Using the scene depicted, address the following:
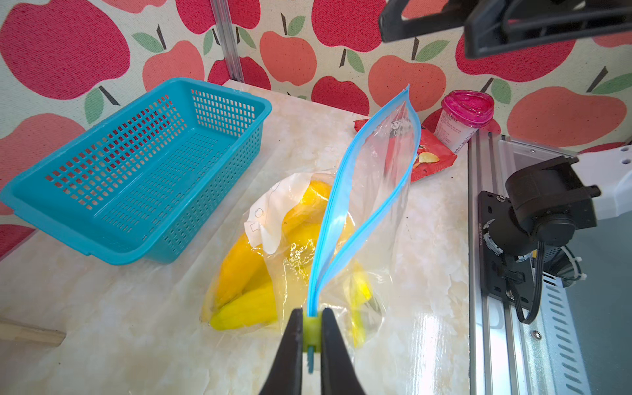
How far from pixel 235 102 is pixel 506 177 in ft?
1.972

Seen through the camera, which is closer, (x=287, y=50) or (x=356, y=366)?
(x=356, y=366)

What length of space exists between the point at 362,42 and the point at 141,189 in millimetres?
586

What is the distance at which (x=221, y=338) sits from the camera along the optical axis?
299 millimetres

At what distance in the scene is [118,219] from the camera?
401 mm

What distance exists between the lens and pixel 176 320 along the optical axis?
1.023ft

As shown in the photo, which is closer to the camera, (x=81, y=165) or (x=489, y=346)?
(x=489, y=346)

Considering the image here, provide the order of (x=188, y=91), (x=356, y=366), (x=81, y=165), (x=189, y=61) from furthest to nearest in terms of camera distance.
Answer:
(x=189, y=61)
(x=188, y=91)
(x=81, y=165)
(x=356, y=366)

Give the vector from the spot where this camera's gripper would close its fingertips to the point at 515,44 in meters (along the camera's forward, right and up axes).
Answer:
(0.021, 0.108, 0.124)

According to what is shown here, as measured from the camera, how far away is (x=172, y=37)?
0.548m

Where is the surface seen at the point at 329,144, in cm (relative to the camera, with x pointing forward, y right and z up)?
(53.3, 4.2, 11.0)

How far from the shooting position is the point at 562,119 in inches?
19.26

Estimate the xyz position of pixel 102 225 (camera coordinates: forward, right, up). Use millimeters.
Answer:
(394, -373, -53)

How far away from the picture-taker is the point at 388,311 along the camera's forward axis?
1.058ft

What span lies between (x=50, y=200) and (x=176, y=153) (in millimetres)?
210

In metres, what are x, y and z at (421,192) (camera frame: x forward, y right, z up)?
(0.449, 0.222, 0.002)

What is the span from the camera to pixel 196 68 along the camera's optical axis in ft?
2.064

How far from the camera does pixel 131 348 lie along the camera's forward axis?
292mm

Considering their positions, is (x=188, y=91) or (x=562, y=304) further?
(x=188, y=91)

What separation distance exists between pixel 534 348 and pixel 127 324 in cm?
55.7

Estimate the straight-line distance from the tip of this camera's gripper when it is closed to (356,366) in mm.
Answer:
251

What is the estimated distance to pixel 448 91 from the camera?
0.539 meters

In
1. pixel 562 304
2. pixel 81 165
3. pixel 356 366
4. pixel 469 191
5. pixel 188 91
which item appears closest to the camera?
pixel 356 366

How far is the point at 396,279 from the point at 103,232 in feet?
1.649

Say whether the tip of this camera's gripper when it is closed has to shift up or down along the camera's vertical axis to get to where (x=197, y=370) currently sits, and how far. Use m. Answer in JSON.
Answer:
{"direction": "down", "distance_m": 0.159}

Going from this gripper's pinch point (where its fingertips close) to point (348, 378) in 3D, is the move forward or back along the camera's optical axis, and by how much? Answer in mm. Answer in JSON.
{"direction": "back", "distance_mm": 35}

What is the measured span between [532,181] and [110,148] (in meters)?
0.672
